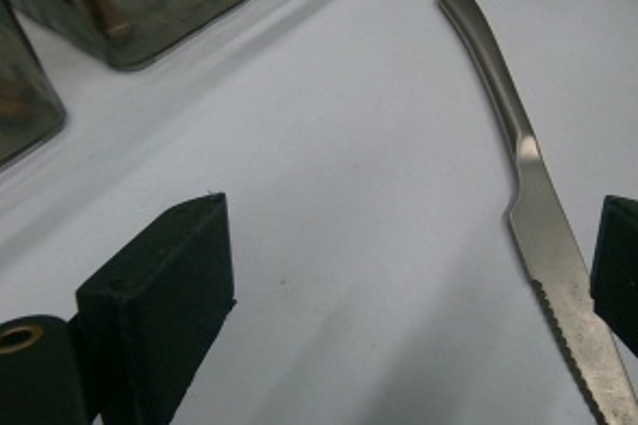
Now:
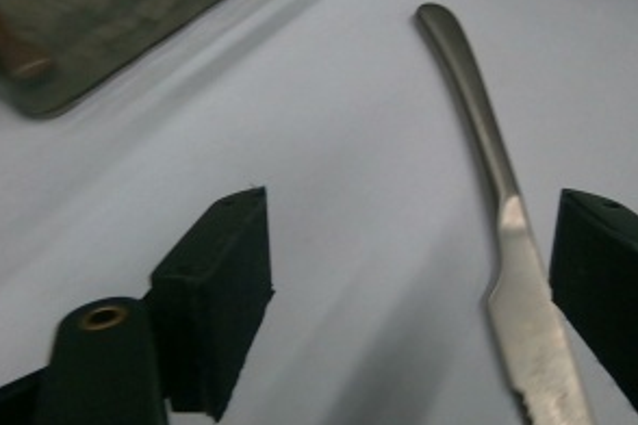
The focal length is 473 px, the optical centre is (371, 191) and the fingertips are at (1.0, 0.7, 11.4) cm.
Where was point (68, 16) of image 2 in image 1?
out of view
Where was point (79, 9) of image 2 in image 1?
out of view
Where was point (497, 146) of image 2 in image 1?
[515, 103]
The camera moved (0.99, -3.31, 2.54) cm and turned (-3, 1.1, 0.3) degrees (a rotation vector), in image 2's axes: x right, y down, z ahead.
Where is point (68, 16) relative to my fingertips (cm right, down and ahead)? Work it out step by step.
Same point in image 1: out of view, so can't triangulate
Depth: about 14.5 cm
Right of the camera = (x - centre x) * depth / focal length = (68 - 371) * 14.5 / 473 = -9.3 cm
Down from the camera = (y - centre y) * depth / focal length = (16 - 191) * 14.5 / 473 = -5.4 cm
Offset = (right, down, depth) - fingertips = (-9.3, -5.4, 14.5) - (1.0, 0.7, 11.4) = (-10.3, -6.1, 3.1) cm
If I closed now, would that point be between the fingertips? no
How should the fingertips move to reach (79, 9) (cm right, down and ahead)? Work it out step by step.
Same point in image 1: out of view, so can't triangulate
Depth: about 14.7 cm
Right of the camera = (x - centre x) * depth / focal length = (79 - 371) * 14.7 / 473 = -9.1 cm
Down from the camera = (y - centre y) * depth / focal length = (9 - 191) * 14.7 / 473 = -5.7 cm
Offset = (right, down, depth) - fingertips = (-9.1, -5.7, 14.7) - (1.0, 0.7, 11.4) = (-10.1, -6.4, 3.3) cm
If I closed now, would that point be between the fingertips? no
